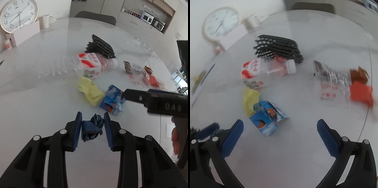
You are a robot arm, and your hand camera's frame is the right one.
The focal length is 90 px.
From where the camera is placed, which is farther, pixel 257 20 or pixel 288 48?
pixel 257 20

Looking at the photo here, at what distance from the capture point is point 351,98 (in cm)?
15.2

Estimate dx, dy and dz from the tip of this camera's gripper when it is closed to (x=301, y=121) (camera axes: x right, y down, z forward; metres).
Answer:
(0.039, 0.016, 0.038)

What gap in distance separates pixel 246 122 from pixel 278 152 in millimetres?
101

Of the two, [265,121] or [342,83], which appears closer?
[342,83]

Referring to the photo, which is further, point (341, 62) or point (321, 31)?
point (321, 31)

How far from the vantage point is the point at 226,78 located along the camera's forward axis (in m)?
0.282

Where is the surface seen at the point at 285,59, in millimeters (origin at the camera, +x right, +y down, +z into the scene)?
(4, -83, 204)

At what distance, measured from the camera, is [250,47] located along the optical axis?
333mm

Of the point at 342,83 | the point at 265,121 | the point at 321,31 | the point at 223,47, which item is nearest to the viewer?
the point at 342,83

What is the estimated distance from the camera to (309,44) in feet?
0.860

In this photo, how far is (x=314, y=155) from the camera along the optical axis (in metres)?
0.132

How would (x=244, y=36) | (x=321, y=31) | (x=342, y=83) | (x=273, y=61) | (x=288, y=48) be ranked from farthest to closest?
(x=244, y=36), (x=321, y=31), (x=273, y=61), (x=288, y=48), (x=342, y=83)

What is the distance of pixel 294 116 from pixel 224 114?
200 mm

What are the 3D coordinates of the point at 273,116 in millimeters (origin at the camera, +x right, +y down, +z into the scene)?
(-17, 36, 142)

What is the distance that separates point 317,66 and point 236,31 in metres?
0.524

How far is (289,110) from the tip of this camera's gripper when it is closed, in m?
0.056

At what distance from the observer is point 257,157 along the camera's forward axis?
149 mm

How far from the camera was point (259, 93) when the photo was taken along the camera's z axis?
20.3 cm

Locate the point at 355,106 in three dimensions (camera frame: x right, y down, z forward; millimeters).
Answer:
(161, 26, 150)

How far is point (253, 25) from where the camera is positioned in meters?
0.458

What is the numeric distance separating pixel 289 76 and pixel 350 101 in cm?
16.1

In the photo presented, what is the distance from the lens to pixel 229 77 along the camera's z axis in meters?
0.277

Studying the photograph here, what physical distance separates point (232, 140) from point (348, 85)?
19.2 cm

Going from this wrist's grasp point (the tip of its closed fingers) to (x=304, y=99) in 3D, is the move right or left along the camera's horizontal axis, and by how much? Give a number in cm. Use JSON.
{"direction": "right", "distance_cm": 4.9}

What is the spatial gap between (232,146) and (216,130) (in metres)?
0.095

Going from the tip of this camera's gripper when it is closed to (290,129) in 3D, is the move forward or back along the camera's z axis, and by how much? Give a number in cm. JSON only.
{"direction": "forward", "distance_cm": 3.6}
